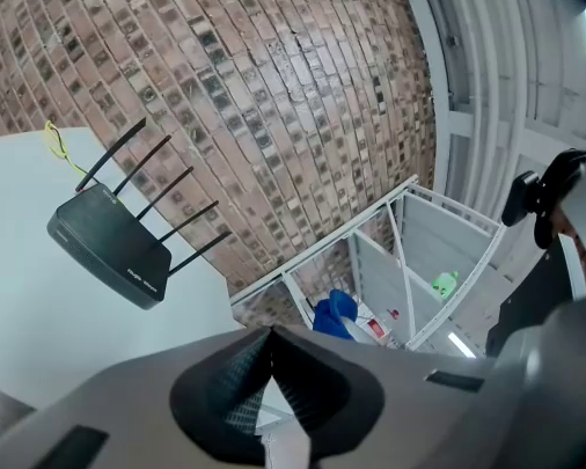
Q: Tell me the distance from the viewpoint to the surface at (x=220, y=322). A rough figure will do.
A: about 52 centimetres
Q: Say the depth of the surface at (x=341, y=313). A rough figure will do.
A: about 27 centimetres
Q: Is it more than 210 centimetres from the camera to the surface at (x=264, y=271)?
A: no
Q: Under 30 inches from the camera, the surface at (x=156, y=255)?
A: yes
